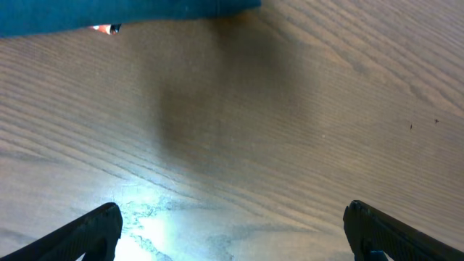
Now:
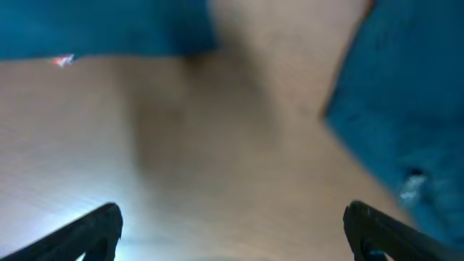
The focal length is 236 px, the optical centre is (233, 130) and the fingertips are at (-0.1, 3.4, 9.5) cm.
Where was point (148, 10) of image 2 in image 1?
out of view
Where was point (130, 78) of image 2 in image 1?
[167, 44]
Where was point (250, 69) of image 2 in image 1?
[291, 27]
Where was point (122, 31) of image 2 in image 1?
out of view
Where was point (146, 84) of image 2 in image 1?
[182, 50]
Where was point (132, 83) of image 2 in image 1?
[169, 49]
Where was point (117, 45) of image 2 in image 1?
[152, 9]
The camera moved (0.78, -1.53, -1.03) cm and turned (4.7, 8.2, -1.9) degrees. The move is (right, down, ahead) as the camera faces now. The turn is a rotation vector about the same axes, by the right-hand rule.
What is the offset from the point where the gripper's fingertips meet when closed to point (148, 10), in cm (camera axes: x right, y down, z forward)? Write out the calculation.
In image 1: out of view, so can't triangulate
Depth by eye ~ 22.0 cm
Right of the camera = (x - centre x) * depth / focal length = (148 - 233) * 22.0 / 236 = -7.9 cm
Down from the camera = (y - centre y) * depth / focal length = (10 - 130) * 22.0 / 236 = -11.2 cm
Offset = (right, down, depth) - fingertips = (-7.9, -11.2, 22.0) - (-0.1, 3.4, 9.5) = (-7.8, -14.6, 12.5) cm
Between the fingers? no
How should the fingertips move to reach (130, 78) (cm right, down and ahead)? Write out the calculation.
In image 1: (167, 44)
Lens distortion: small
Corrected for the turn = (167, 44) rotated by (-4.7, -8.2, 1.9) degrees = (134, 59)
Disparity in y = 59 - 78 = -19 px
Pixels from centre = 59 - 130 = -71 px
Depth = (focal length * move down - pixels from centre * move ahead) / disparity = (236 * (-1.53) - (-71) * (-1.03)) / (-19) = (-361.08 - 73.13) / (-19) = -434.21 / (-19) = 22.9 cm
Right of the camera = (x - centre x) * depth / focal length = (130 - 233) * 22.9 / 236 = -10.0 cm
Down from the camera = (y - centre y) * depth / focal length = (78 - 130) * 22.9 / 236 = -5.0 cm
Offset = (right, down, depth) - fingertips = (-10.0, -5.0, 22.9) - (-0.1, 3.4, 9.5) = (-9.9, -8.4, 13.4) cm
Between the fingers? no
